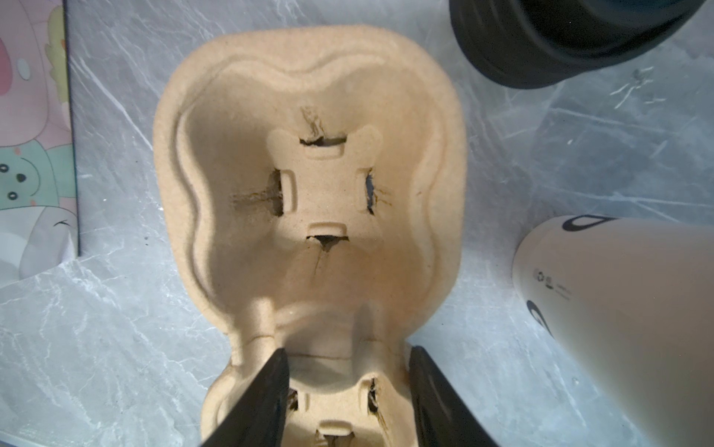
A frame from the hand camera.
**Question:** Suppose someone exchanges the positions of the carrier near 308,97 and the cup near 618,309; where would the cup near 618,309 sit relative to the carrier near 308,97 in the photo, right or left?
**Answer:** left

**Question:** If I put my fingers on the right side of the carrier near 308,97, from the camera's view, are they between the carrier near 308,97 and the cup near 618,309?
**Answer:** yes

